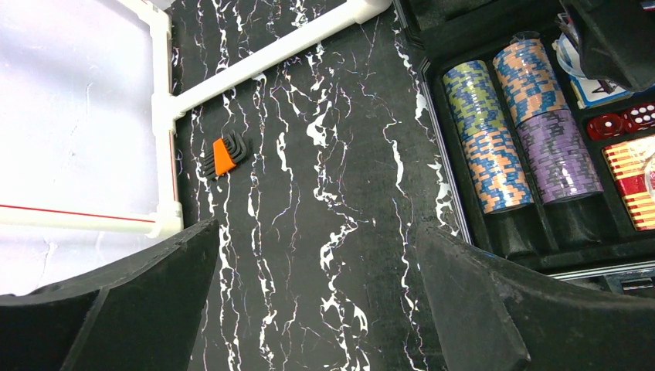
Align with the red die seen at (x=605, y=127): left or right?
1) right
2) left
1
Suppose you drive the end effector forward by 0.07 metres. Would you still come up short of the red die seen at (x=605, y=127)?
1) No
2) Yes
2
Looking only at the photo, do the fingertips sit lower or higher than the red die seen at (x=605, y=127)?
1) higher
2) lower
2
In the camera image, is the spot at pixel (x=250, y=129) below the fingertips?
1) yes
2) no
2
